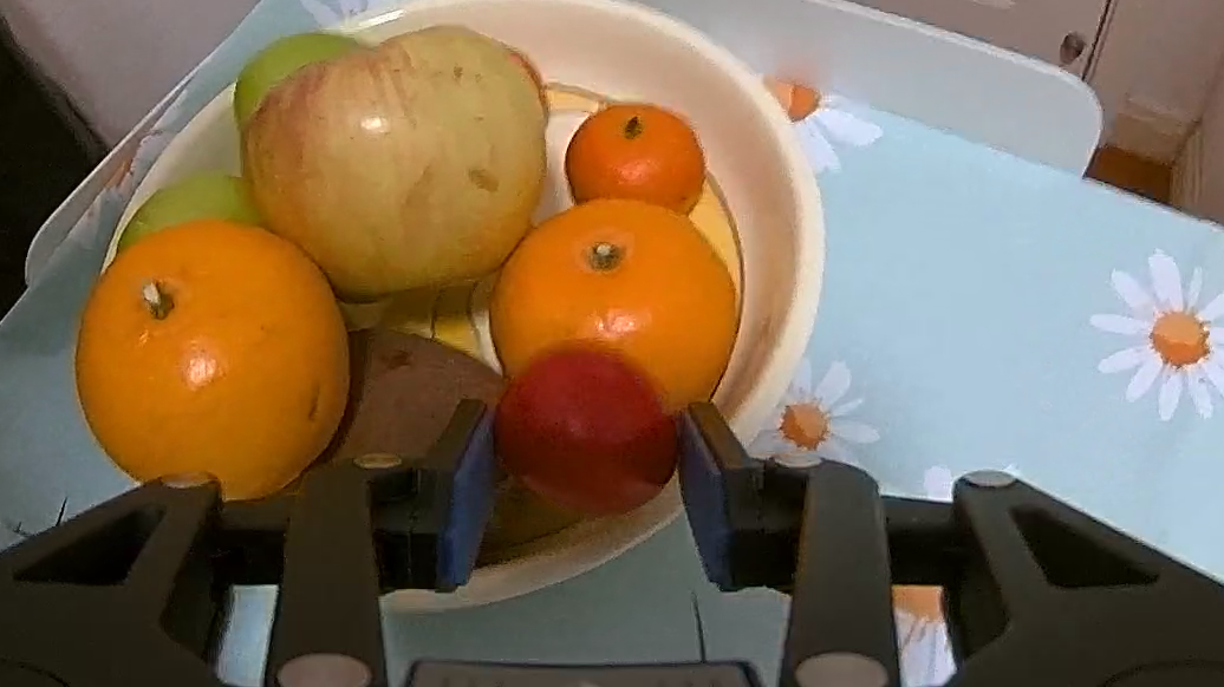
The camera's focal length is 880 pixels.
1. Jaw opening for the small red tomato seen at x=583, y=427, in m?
Maybe 0.029m.
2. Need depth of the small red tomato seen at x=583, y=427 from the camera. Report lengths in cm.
About 13.4cm from the camera.
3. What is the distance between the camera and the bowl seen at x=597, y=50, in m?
The camera is 0.275m from the bowl seen at x=597, y=50.
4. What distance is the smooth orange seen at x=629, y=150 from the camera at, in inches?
Close to 9.2in.
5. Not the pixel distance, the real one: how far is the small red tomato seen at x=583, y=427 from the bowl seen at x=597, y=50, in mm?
About 165mm, straight-line.
